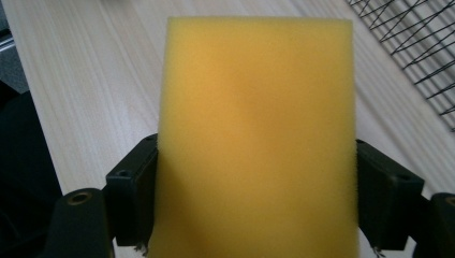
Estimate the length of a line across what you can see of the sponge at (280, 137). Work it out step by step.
Physical span ≈ 6.7 cm
Edge pixels: (158, 137), (354, 137)
Apparent span = 354 - 158 = 196 px
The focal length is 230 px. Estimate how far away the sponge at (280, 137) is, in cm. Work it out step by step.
Distance = focal length × physical span / apparent span = 230 × 6.7 / 196 = 7.9 cm
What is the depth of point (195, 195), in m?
0.077
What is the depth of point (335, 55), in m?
0.079
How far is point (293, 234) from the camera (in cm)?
7.5
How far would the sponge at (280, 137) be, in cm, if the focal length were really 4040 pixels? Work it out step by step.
Distance = focal length × physical span / apparent span = 4040 × 6.7 / 196 = 138.1 cm
